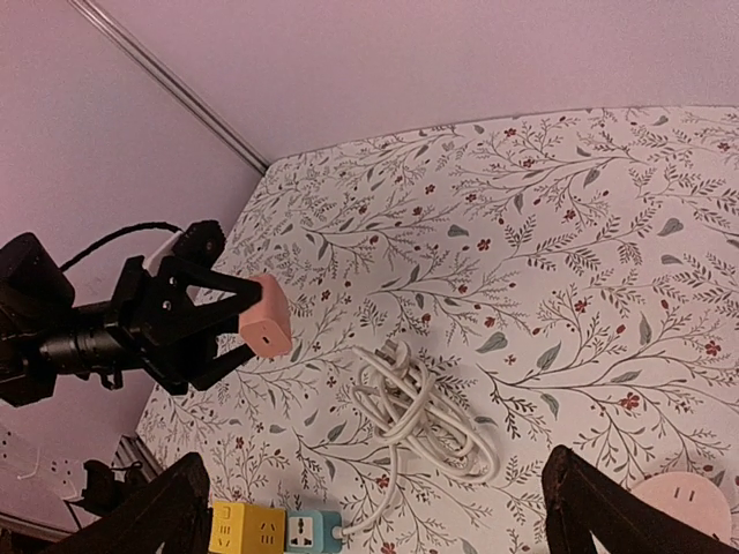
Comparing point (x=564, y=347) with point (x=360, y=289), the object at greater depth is point (x=360, y=289).
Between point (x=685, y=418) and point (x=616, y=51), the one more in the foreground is point (x=685, y=418).
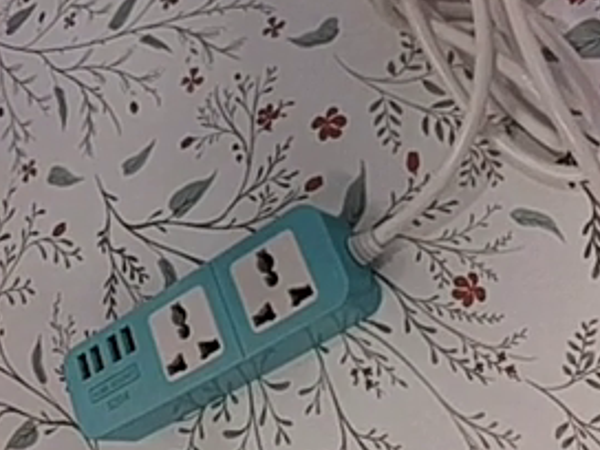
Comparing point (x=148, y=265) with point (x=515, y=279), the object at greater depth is point (x=148, y=265).
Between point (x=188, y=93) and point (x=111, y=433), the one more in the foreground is point (x=111, y=433).
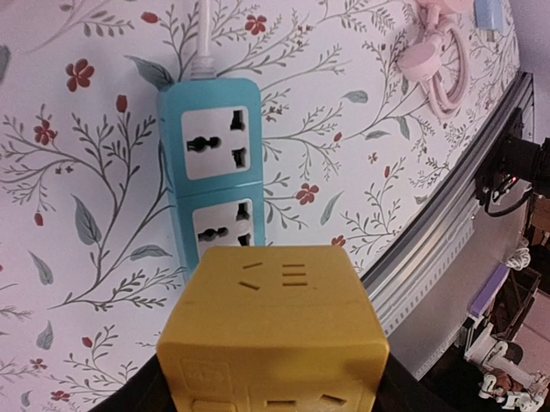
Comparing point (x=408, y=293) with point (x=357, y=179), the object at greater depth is point (x=408, y=293).
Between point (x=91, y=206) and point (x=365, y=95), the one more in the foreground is point (x=91, y=206).
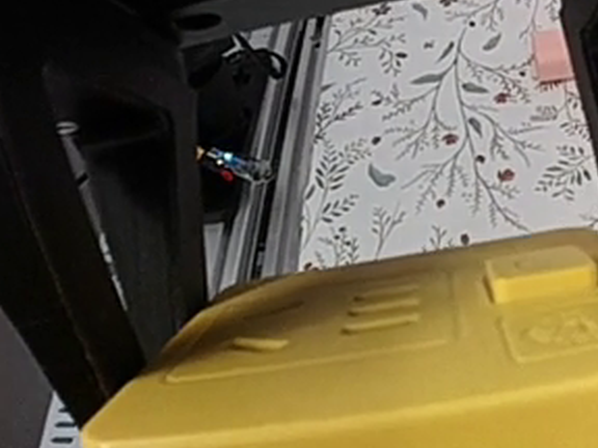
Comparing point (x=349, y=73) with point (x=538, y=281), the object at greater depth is point (x=349, y=73).
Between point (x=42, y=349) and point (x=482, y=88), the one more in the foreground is point (x=42, y=349).
